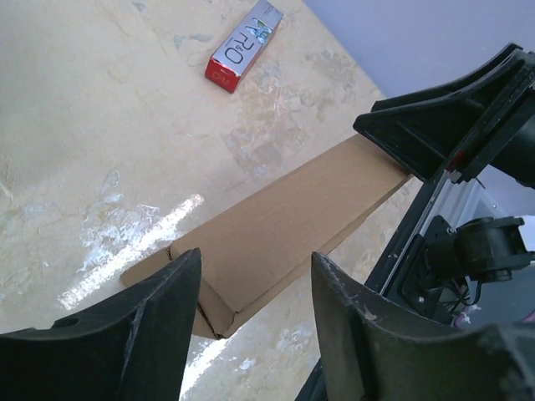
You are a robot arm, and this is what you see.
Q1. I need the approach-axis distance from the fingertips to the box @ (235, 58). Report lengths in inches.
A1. 15.0

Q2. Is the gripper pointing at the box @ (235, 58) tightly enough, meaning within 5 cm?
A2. no

